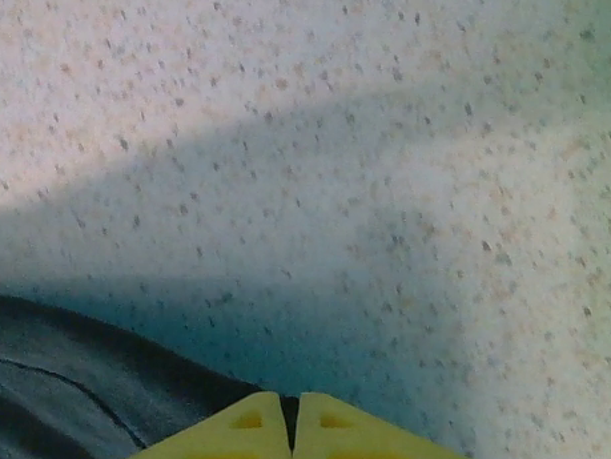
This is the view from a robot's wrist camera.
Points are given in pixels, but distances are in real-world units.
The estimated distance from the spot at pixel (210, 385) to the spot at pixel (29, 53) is 15.5 cm.
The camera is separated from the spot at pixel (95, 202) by 20.6 cm.
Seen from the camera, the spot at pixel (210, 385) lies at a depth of 18.6 cm.
